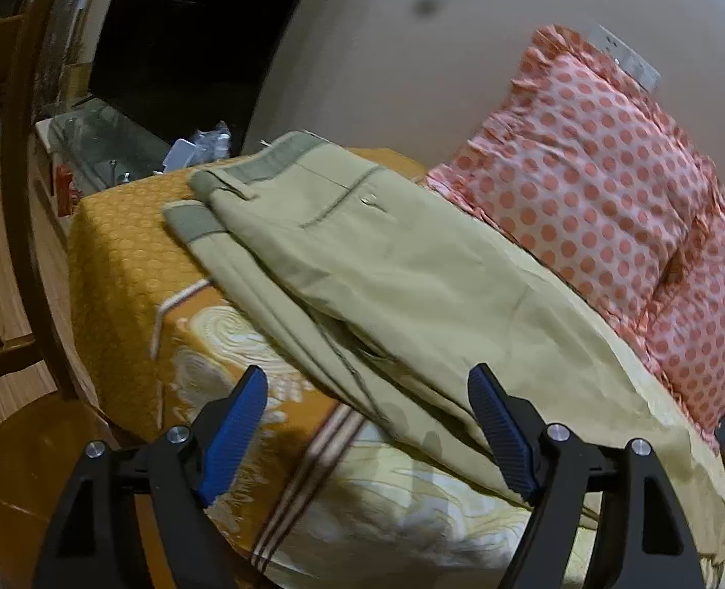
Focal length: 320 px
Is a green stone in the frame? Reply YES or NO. NO.
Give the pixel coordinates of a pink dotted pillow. [602, 183]
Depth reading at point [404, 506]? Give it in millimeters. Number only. 116
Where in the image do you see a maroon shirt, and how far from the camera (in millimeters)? No maroon shirt visible.
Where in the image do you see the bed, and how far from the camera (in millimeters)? [126, 261], 142 millimetres
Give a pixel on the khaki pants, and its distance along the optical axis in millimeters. [370, 272], 194 millimetres
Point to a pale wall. [395, 55]
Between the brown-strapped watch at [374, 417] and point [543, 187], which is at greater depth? No brown-strapped watch in this image.
